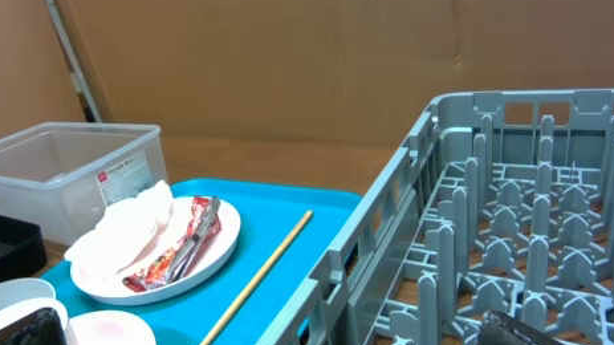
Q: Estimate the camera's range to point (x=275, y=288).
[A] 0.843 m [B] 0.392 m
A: B
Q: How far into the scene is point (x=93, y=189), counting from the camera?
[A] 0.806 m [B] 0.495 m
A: B
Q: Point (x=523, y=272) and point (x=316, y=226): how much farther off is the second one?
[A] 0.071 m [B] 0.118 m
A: B
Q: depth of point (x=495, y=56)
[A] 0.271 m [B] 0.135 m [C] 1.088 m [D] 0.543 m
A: D
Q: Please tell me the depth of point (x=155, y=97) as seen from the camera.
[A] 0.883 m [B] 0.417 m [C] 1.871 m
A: A
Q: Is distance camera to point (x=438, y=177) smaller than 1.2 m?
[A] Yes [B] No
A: A
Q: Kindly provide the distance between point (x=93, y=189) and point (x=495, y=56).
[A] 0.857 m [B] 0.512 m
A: B
